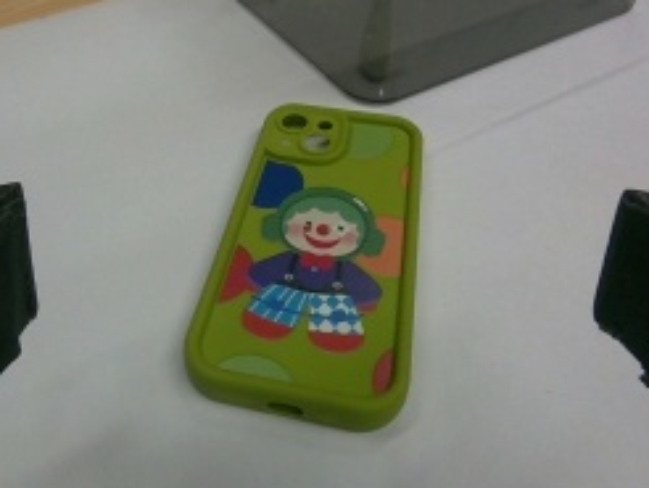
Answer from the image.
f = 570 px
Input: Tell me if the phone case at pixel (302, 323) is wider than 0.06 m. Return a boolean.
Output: true
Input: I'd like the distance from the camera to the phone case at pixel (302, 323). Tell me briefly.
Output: The range from the camera to the phone case at pixel (302, 323) is 20 cm.
